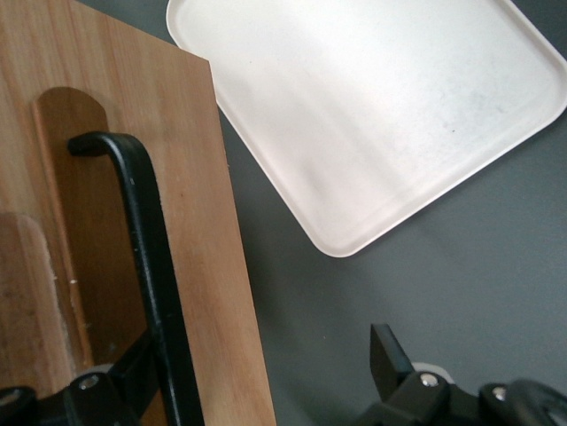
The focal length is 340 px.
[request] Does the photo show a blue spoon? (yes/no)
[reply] No
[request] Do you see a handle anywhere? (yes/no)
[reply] Yes
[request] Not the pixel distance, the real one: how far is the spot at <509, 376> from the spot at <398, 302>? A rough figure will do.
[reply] About 120 millimetres
